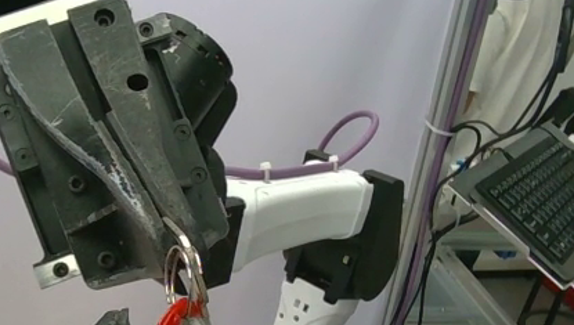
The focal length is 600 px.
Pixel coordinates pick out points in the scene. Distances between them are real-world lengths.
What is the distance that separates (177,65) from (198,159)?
95 mm

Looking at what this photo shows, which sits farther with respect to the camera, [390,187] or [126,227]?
[390,187]

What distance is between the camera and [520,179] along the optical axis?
830mm

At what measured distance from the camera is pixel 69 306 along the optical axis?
0.821m

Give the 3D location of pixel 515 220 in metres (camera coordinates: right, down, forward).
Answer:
(0.260, 0.070, 0.737)

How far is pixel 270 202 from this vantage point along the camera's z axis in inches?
17.02

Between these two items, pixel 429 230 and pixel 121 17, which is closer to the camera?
pixel 121 17

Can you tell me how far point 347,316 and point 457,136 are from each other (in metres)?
0.332

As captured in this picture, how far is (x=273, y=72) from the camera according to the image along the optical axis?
760 mm

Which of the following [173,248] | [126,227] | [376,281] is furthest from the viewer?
[376,281]

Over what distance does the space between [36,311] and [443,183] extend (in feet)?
1.921

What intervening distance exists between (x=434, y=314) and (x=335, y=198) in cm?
74.7

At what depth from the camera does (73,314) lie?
2.719 ft

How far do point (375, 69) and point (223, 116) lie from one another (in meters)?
0.456

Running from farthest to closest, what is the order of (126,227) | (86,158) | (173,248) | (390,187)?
(390,187), (126,227), (86,158), (173,248)

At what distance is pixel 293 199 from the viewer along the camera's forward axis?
456mm

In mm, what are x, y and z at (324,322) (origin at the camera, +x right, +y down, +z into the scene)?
(34, 153, 566)

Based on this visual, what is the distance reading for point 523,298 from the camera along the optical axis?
2.615 m

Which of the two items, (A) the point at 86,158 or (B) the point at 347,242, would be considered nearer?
(A) the point at 86,158

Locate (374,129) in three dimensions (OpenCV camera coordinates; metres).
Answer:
(0.102, -0.038, 0.765)

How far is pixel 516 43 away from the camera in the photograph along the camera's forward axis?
1.397m

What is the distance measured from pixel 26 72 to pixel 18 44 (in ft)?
0.041

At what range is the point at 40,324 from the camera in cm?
82.0
